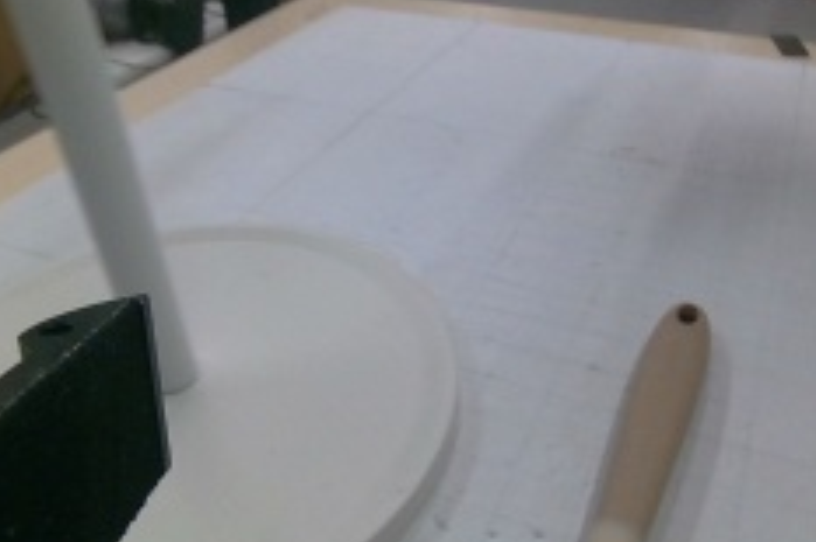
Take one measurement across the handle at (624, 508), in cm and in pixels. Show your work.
Real span ≈ 1.6 cm
Edges: (598, 500), (652, 517)
Apparent span = √((652 - 598)² + (517 - 500)²) = 57 px
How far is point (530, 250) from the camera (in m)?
0.36
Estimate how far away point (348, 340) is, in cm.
29.3
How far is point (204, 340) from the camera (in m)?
0.29
